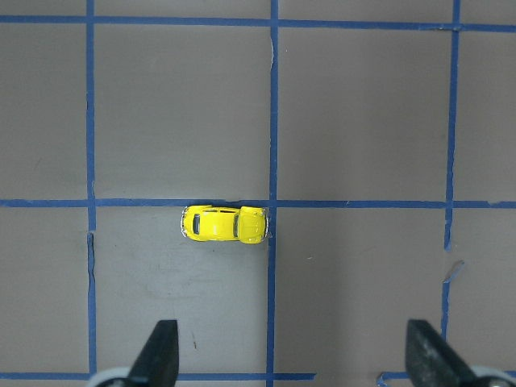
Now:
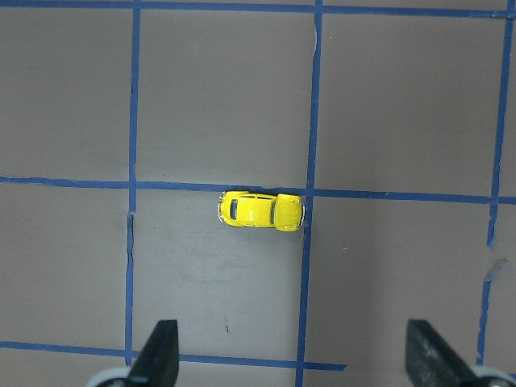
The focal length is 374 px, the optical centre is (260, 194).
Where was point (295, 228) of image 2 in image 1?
[259, 240]
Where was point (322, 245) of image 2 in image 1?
[286, 255]
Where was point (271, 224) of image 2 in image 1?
[235, 237]
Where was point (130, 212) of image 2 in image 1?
[89, 231]
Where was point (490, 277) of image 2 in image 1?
[449, 279]
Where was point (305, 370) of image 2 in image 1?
[275, 381]
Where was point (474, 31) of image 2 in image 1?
[423, 43]
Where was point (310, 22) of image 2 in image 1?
[266, 36]
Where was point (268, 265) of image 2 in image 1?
[233, 278]
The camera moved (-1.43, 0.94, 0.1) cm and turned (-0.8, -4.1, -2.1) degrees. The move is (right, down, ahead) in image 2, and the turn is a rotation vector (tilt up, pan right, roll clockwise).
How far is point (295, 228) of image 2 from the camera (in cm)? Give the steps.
Match in image 1: (259, 240)
Lens distortion: small
Corrected for the turn = (259, 240) rotated by (0.8, 4.1, 2.1) degrees = (284, 235)
Disparity in x = 284 - 295 = -11 px
Pixels from centre = 284 - 260 = 24 px
Depth = (focal length * move right - pixels from centre * move ahead) / disparity = (374 * (-1.43) - 24 * 0.1) / (-11) = (-534.82 - 2.4) / (-11) = -537.22 / (-11) = 48.8 cm
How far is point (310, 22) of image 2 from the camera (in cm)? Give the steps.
Match in image 1: (266, 36)
Lens distortion: small
Corrected for the turn = (266, 36) rotated by (0.8, 4.1, 2.1) degrees = (299, 30)
Disparity in x = 299 - 310 = -11 px
Pixels from centre = 299 - 260 = 39 px
Depth = (focal length * move right - pixels from centre * move ahead) / disparity = (374 * (-1.43) - 39 * 0.1) / (-11) = (-534.82 - 3.9) / (-11) = -538.72 / (-11) = 49.0 cm
